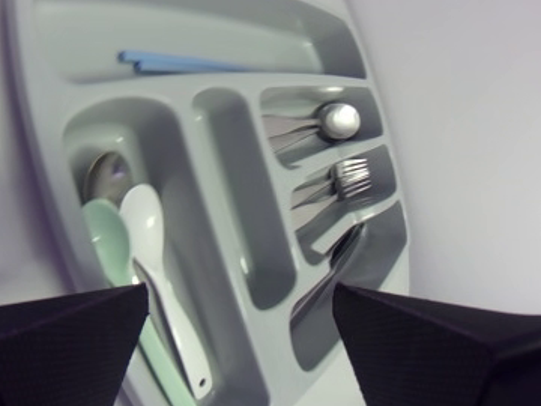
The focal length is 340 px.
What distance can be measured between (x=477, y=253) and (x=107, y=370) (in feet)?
2.281

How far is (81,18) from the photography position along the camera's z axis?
0.151 m

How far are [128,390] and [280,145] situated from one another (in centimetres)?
21.8

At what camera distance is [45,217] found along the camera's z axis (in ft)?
0.428

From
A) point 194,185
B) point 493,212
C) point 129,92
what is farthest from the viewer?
point 493,212

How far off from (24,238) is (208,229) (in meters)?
0.087

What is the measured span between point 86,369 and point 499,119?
0.668 meters

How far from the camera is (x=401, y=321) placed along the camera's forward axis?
67 millimetres

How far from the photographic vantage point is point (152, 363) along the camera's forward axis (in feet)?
0.502

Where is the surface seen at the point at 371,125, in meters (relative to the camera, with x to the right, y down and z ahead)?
(0.117, -0.088, 0.372)

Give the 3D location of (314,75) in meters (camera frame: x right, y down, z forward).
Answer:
(0.036, -0.099, 0.253)

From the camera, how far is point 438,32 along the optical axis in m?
0.525

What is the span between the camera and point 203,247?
0.165 metres

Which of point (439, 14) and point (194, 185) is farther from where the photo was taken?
point (439, 14)

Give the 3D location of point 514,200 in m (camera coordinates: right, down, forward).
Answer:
(0.464, -0.005, 0.526)

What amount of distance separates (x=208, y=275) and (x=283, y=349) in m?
0.065

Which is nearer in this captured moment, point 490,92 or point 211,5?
point 211,5

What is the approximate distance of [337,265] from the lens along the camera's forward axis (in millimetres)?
329

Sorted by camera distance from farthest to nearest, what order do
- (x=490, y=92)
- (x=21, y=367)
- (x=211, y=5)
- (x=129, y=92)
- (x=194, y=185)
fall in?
(x=490, y=92), (x=211, y=5), (x=194, y=185), (x=129, y=92), (x=21, y=367)

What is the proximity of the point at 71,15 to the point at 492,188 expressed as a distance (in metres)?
0.671

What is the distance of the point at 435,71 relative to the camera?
55.3 cm

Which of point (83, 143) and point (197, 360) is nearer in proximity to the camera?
point (83, 143)

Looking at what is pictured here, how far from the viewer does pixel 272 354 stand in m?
0.180
